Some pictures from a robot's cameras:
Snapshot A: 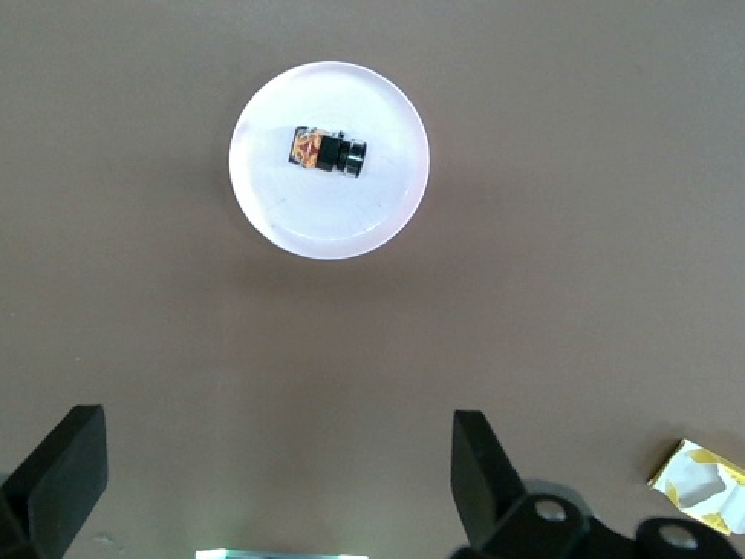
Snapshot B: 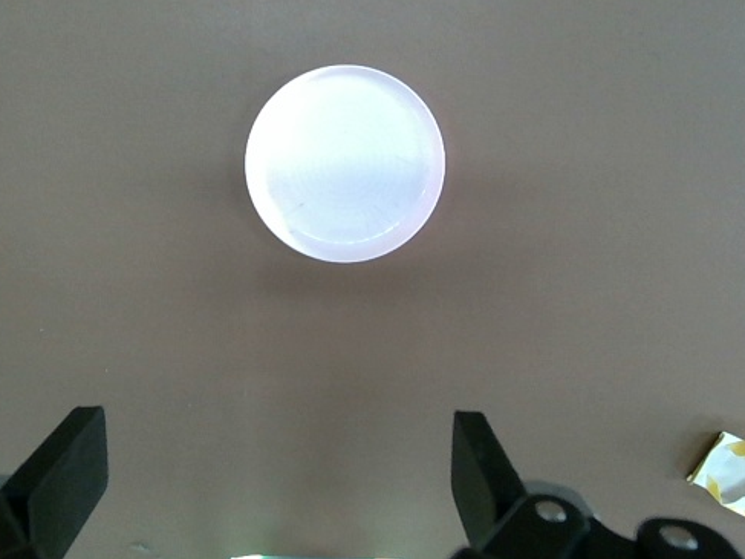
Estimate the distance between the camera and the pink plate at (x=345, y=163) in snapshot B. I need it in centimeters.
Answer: around 56.5 centimetres
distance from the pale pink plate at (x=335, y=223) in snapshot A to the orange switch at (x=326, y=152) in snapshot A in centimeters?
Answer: around 7.9 centimetres
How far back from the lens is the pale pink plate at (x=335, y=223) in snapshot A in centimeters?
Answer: around 57.9 centimetres
